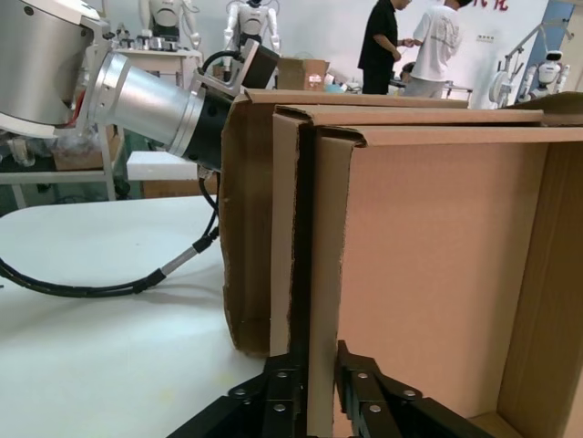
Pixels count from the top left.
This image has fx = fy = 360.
the paper box at (437, 274) or the spot at (38, 48) in front = the paper box at (437, 274)
the spot at (59, 71) camera depth = 30 centimeters
spatial distance the paper box at (437, 274) to the spot at (515, 202) = 7 centimeters
the spot at (529, 18) depth = 472 centimeters
